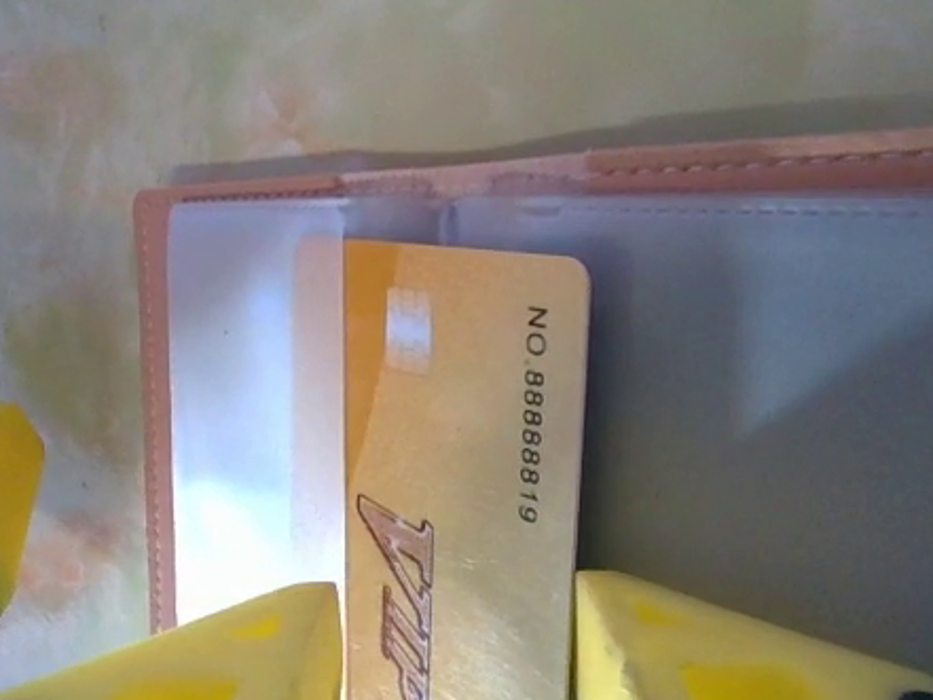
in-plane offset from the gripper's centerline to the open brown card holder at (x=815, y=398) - Right by 4 centimeters and up by 3 centimeters.
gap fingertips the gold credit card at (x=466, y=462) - 2 centimeters.
